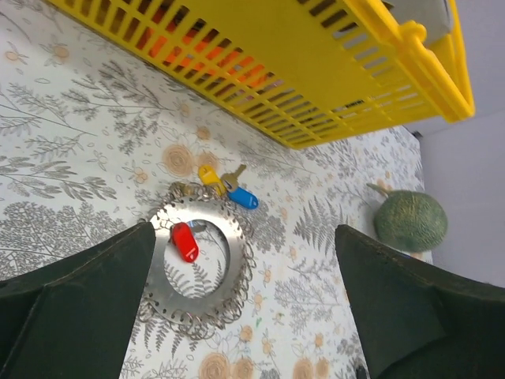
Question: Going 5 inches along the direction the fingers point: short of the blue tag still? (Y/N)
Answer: Y

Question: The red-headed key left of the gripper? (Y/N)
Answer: Y

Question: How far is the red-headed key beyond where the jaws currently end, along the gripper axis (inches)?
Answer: For the fingertips to be even with the red-headed key, the arm must advance 3.5 inches.

